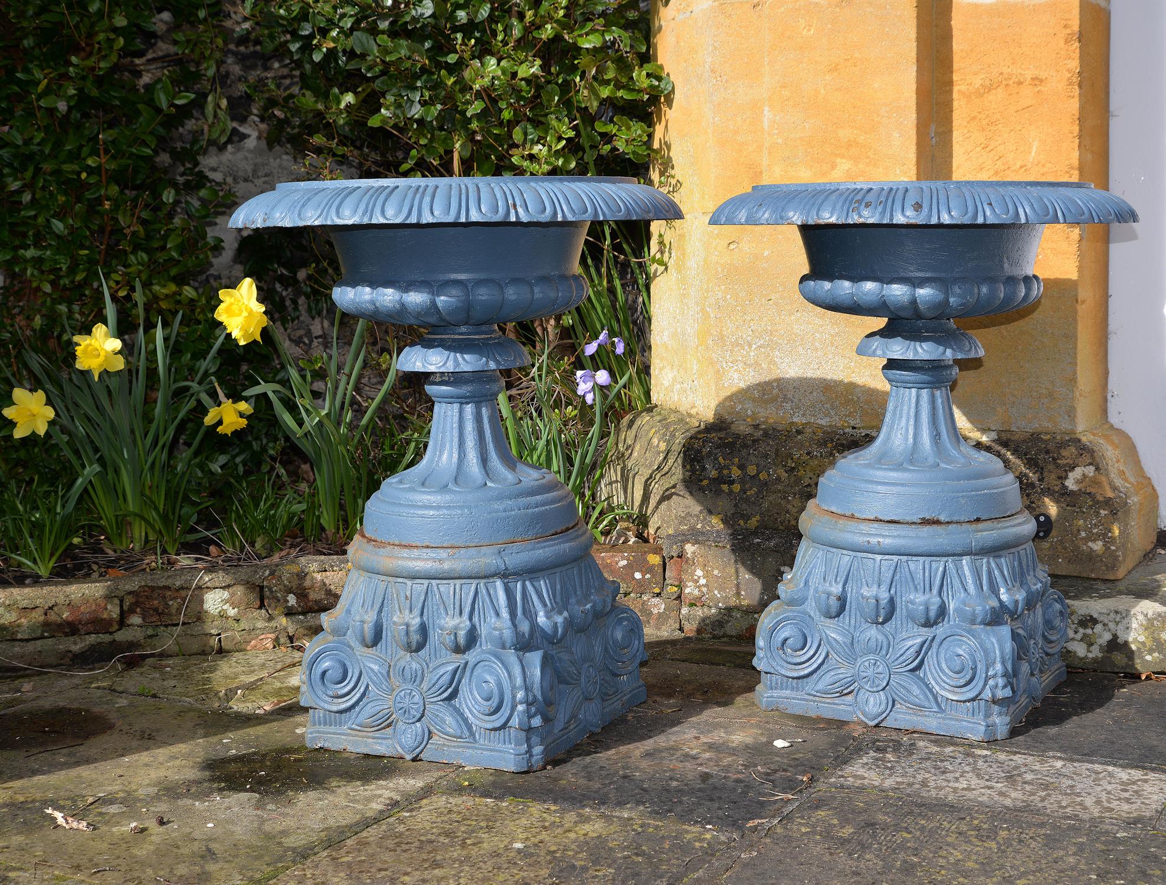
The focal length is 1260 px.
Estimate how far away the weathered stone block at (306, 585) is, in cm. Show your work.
Opposite edges: (263, 586), (345, 582)
Physical size ≈ 24.7 cm
Size in pixels = √((345 − 263)² + (586 − 582)²) = 82 px
Depth = focal length × physical size ÷ size in pixels = 1260 × 24.7 ÷ 82 = 379.5 cm
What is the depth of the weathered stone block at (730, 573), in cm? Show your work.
Opposite edges: (683, 556), (790, 566)
Physical size ≈ 32.3 cm
Size in pixels = √((790 − 683)² + (566 − 556)²) = 107 px
Depth = focal length × physical size ÷ size in pixels = 1260 × 32.3 ÷ 107 = 380.4 cm
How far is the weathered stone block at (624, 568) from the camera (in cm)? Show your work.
Opposite edges: (591, 552), (662, 552)
Physical size ≈ 21.5 cm
Size in pixels = 662 − 591 = 71 px
Depth = focal length × physical size ÷ size in pixels = 1260 × 21.5 ÷ 71 = 381.5 cm
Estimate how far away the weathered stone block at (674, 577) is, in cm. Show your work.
Opposite edges: (674, 557), (671, 598)
Physical size ≈ 12.4 cm
Size in pixels = √((674 − 671)² + (598 − 557)²) = 41 px
Depth = focal length × physical size ÷ size in pixels = 1260 × 12.4 ÷ 41 = 381.1 cm
